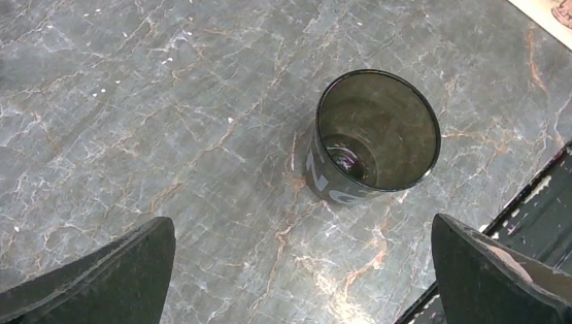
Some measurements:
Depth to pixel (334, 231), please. I'd estimate 363 mm.
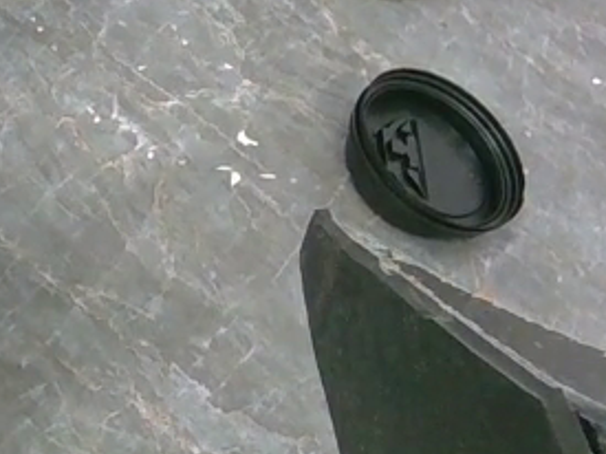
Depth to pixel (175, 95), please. I'd estimate 482 mm.
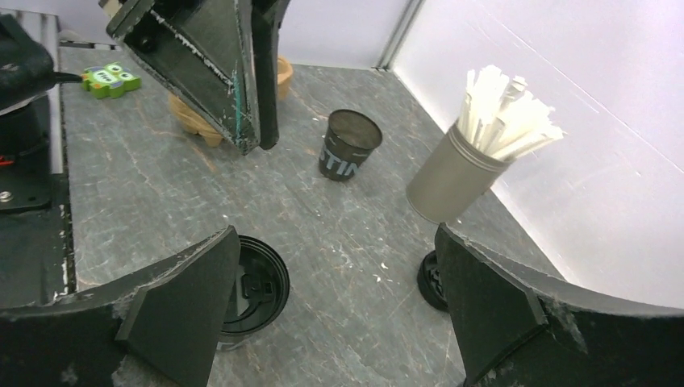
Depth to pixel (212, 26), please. I'd estimate 175 mm.
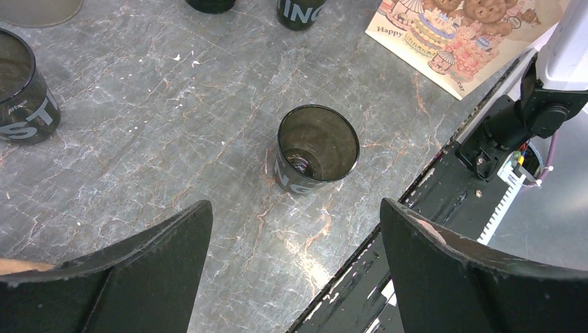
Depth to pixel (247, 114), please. I'd estimate 406 mm.
